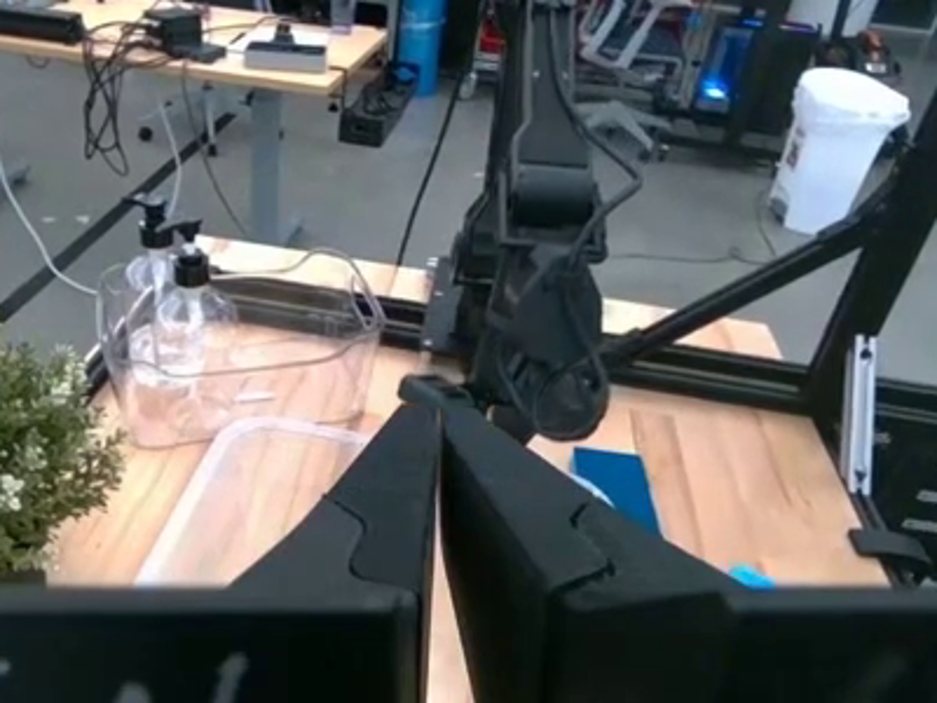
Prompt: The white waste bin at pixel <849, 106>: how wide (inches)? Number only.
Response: 13.6

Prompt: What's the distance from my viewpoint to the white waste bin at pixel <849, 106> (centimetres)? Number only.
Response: 293.7

